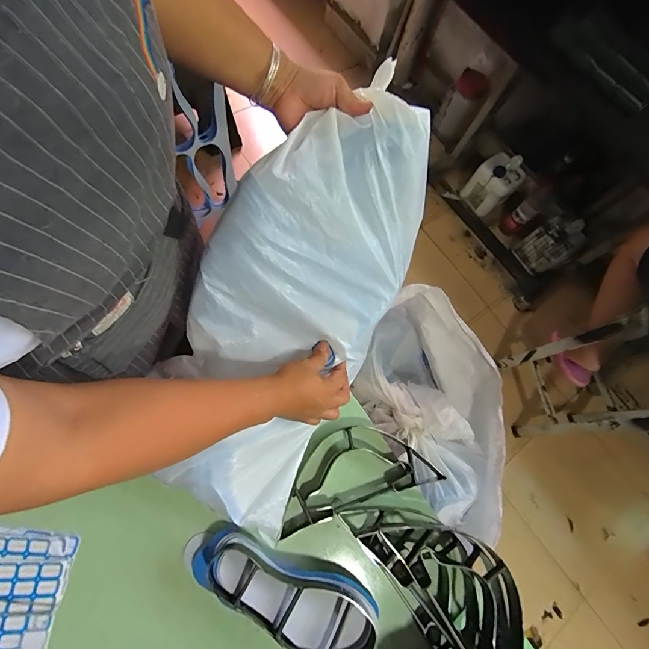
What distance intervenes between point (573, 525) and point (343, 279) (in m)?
1.496

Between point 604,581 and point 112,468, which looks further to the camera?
point 604,581

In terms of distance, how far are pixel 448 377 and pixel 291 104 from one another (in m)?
0.711

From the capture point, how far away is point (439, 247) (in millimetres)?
1669

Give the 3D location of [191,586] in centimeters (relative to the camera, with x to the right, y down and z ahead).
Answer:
(-19.2, 37.9, 51.0)

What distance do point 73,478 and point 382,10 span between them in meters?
2.055

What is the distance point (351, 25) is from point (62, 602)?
7.581 ft

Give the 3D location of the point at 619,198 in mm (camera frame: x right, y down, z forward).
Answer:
(1072, -457, 1279)

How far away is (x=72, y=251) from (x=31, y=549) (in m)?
0.549

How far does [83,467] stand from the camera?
0.250 metres

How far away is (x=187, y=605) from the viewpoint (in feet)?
1.645

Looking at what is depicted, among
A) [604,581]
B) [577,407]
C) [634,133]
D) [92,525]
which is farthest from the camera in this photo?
[577,407]

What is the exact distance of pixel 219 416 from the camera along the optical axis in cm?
35.4

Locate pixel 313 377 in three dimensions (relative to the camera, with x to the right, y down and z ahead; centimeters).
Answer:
(-1.3, 6.7, 44.9)

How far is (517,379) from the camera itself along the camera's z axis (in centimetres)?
150.0

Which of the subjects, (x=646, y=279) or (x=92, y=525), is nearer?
(x=92, y=525)

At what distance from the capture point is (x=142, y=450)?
0.958 feet

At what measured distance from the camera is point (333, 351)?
1.629ft

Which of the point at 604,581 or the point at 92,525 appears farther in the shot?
the point at 604,581

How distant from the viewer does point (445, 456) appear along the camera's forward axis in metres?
0.767

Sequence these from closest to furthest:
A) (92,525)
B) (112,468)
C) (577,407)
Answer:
(112,468) < (92,525) < (577,407)

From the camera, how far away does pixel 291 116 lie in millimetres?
434

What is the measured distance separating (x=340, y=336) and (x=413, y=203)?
204 millimetres
